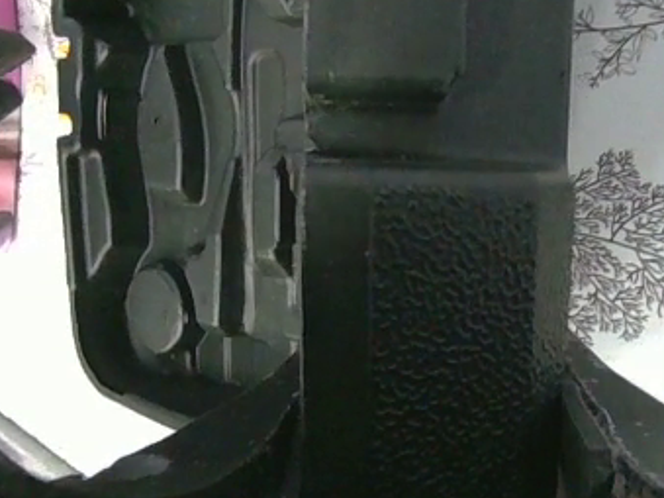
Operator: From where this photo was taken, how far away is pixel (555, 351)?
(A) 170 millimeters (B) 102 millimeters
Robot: (B)
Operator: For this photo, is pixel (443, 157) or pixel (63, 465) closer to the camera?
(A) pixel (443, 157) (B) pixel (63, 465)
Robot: (A)
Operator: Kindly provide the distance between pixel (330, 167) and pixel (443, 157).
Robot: 15 millimeters
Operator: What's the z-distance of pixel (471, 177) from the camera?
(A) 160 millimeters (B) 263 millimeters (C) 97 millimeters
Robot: (C)
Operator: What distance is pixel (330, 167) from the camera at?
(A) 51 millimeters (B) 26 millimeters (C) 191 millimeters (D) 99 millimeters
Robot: (D)
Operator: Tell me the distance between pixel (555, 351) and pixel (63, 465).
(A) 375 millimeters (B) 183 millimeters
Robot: (A)
